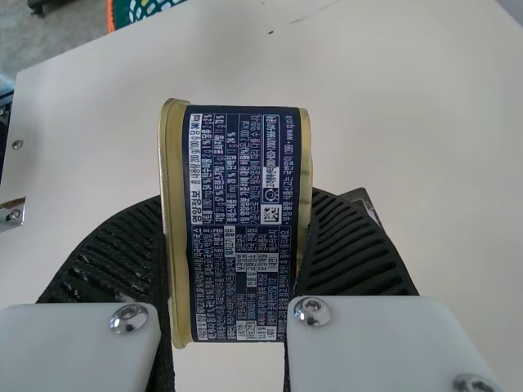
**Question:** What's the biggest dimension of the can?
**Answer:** 78 millimetres

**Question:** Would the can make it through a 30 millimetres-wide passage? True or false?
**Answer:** False

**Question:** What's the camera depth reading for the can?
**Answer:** 100 millimetres

